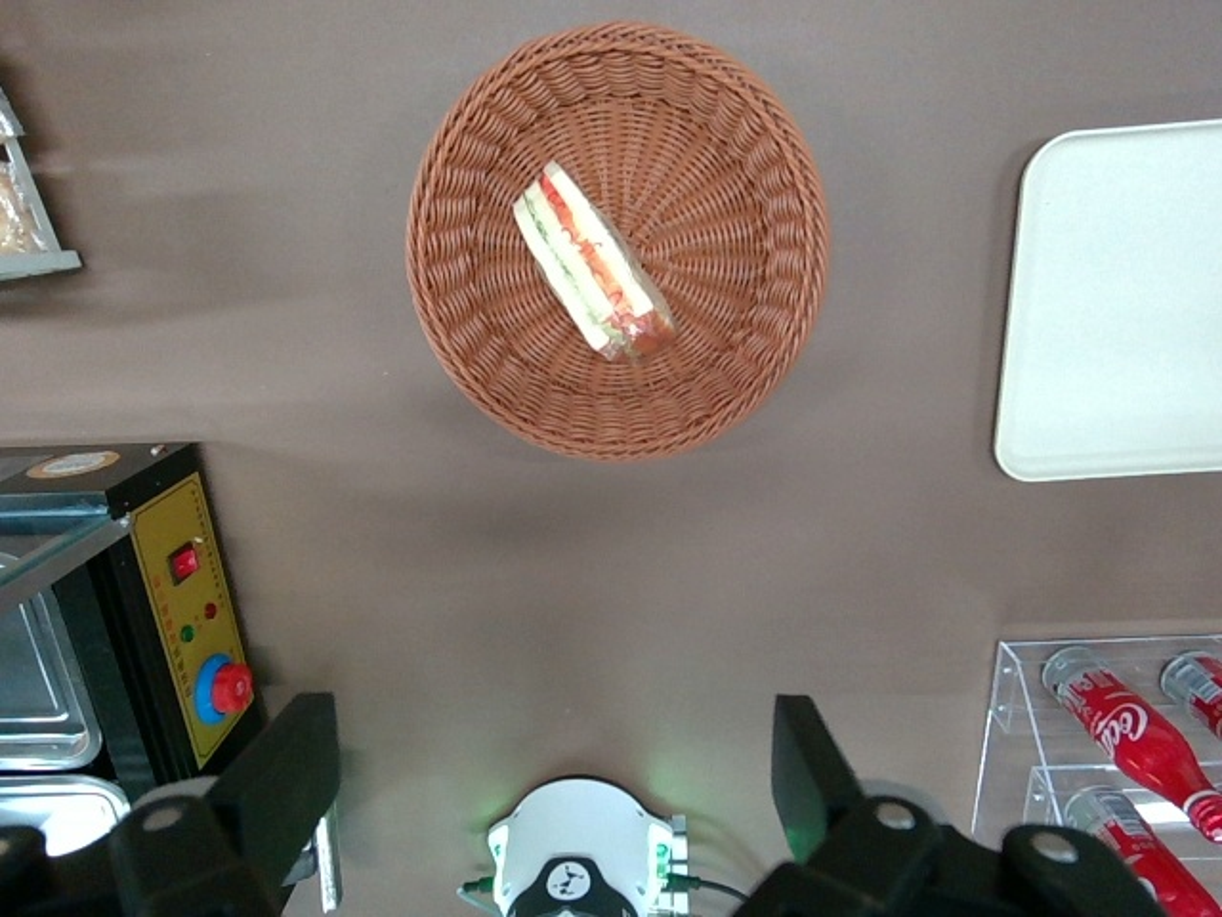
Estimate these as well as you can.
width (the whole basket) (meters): 0.287
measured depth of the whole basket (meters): 0.522
